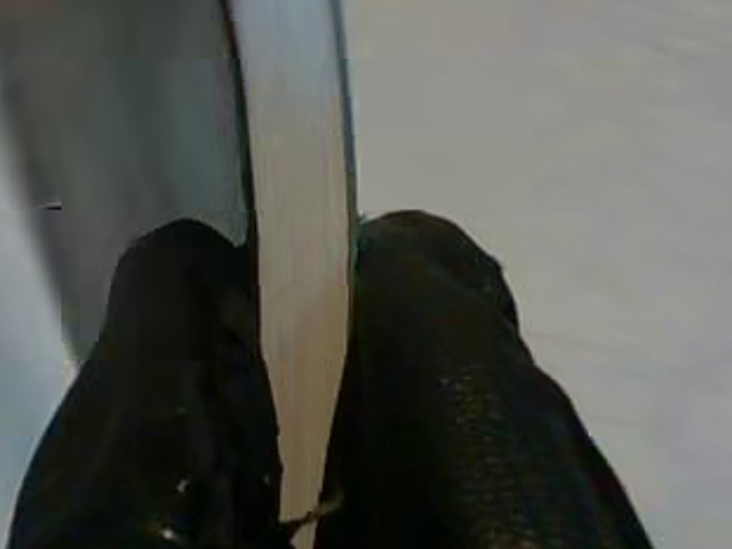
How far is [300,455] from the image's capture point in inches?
2.94

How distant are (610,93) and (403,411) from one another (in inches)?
18.86

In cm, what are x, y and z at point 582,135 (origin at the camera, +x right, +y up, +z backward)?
(10.5, 6.9, -48.5)

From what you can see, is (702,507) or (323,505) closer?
(323,505)

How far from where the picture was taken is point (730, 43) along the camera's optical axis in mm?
578

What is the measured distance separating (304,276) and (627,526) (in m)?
0.027

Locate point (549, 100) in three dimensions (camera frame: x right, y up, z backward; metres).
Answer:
(0.094, 0.091, -0.507)

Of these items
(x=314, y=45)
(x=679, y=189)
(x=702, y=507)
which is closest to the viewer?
(x=314, y=45)

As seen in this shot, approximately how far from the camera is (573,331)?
381 mm

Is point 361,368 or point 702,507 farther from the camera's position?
point 702,507

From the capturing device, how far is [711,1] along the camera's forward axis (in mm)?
621

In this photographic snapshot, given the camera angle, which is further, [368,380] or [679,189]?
[679,189]

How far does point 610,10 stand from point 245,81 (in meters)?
0.568

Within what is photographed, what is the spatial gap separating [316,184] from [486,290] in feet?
0.051

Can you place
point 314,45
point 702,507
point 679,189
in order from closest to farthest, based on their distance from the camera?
point 314,45 < point 702,507 < point 679,189

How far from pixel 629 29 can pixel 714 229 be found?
18.4cm

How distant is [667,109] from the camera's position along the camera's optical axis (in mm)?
512

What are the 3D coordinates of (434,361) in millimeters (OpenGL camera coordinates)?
(4, -6, -69)

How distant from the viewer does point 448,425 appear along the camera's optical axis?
6.6 cm

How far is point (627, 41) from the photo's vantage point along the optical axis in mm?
567

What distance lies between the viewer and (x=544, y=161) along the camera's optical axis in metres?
0.463

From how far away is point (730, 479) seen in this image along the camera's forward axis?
344 millimetres
